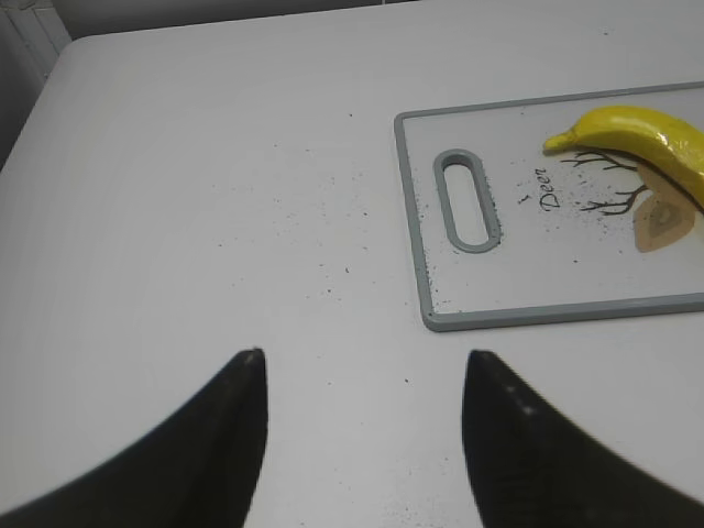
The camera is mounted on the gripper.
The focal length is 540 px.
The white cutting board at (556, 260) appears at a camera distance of 389mm.
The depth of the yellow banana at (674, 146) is 405mm.
